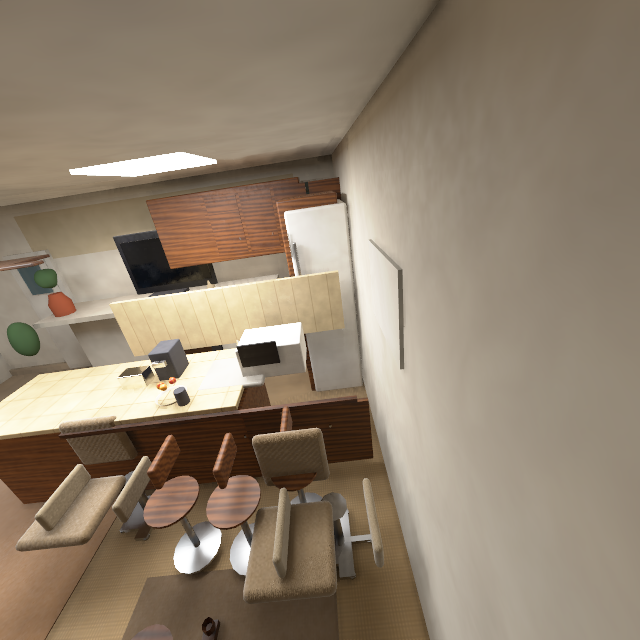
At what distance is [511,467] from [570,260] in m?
0.43

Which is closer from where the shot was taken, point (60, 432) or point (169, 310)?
point (60, 432)

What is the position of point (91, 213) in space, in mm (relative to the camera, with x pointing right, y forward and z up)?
(-3394, 4322, 1582)

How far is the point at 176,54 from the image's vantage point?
67.3cm

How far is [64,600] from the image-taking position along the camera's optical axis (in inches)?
82.87

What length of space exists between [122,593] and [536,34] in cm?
338.7

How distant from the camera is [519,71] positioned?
1.386ft

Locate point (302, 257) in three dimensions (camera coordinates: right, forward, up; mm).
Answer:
(-182, 3034, 652)

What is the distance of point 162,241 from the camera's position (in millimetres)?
3676

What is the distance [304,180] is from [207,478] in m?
3.90

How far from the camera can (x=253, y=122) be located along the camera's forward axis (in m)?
1.46

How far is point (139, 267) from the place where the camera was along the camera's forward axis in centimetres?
414.8

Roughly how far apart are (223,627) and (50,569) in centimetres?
158.5

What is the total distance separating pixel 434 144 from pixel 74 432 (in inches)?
122.72

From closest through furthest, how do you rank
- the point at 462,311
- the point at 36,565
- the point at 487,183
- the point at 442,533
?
the point at 487,183
the point at 462,311
the point at 442,533
the point at 36,565

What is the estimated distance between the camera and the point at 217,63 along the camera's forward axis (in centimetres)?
75.1

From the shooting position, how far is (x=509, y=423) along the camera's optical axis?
0.57 meters

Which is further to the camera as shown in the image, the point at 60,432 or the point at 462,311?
the point at 60,432

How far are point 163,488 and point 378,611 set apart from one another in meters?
1.65

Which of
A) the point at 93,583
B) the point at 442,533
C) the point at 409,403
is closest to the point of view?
the point at 442,533

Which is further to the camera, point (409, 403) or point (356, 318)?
point (356, 318)

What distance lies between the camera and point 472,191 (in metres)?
0.59

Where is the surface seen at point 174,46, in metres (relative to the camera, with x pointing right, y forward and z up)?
(-0.319, 0.637, 0.599)
